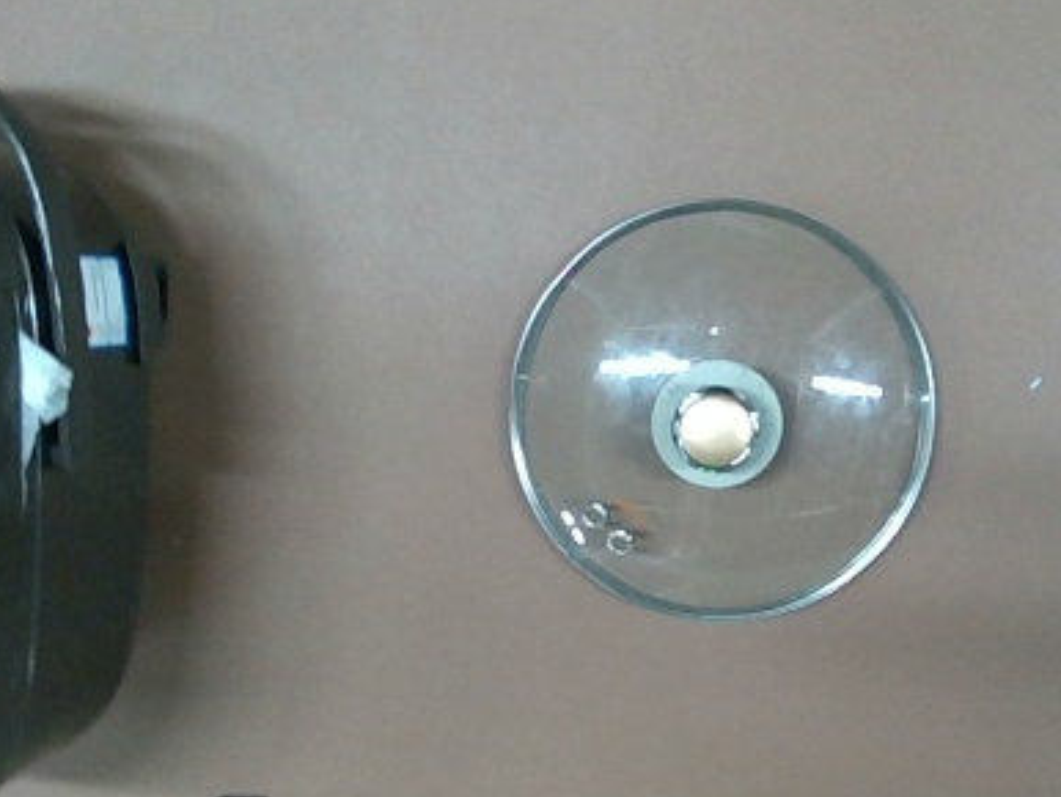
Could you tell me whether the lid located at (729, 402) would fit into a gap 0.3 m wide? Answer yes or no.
Yes.
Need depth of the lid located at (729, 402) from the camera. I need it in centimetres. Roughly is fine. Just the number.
56
